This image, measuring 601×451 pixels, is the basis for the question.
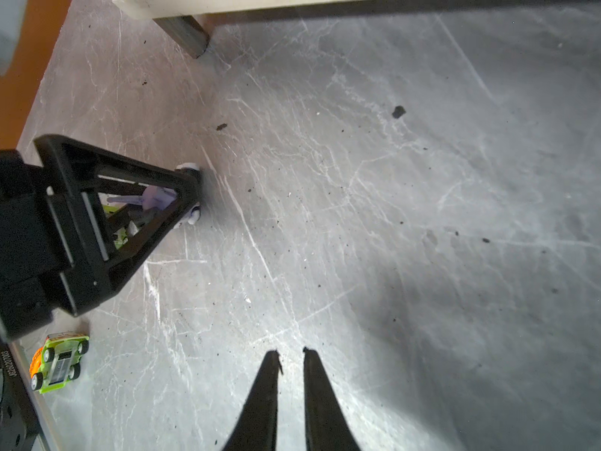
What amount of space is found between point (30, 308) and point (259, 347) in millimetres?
108

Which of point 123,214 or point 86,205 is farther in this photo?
point 123,214

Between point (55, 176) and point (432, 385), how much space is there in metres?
0.178

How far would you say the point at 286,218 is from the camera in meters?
0.162

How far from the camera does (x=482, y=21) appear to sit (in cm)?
13.0

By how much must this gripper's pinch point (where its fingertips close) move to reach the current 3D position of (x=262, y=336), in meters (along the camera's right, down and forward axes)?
(-0.019, 0.016, 0.061)

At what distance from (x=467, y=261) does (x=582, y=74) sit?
88 mm

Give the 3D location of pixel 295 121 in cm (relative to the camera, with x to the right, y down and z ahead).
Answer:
(-0.4, -6.6, 17.0)

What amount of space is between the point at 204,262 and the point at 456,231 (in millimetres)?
160

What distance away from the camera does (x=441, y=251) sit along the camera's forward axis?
123 millimetres

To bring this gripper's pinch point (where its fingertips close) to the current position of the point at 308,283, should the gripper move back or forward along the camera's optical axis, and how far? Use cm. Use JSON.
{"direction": "forward", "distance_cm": 5.4}

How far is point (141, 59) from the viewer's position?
270mm

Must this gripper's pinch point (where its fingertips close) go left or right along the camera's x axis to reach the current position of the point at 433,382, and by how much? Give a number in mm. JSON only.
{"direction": "right", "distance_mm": 64}

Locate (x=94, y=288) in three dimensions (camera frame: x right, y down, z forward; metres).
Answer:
(-0.087, 0.025, 0.103)

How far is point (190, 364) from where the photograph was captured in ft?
0.582

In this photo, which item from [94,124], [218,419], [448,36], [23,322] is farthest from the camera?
[94,124]

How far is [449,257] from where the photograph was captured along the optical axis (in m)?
0.122

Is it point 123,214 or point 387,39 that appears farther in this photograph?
point 123,214

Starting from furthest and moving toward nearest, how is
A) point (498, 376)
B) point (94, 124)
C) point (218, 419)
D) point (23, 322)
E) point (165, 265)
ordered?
point (94, 124)
point (165, 265)
point (218, 419)
point (498, 376)
point (23, 322)

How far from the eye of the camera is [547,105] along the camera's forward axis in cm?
11.5

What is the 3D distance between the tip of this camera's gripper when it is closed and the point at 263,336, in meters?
0.066

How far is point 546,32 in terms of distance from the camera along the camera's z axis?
11.8 cm

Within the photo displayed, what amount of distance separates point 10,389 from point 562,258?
18.78 inches

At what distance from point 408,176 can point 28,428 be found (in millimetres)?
405

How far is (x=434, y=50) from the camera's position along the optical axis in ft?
0.454

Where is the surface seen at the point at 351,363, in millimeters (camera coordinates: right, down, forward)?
(26, 66, 133)

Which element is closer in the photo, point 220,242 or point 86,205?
point 86,205
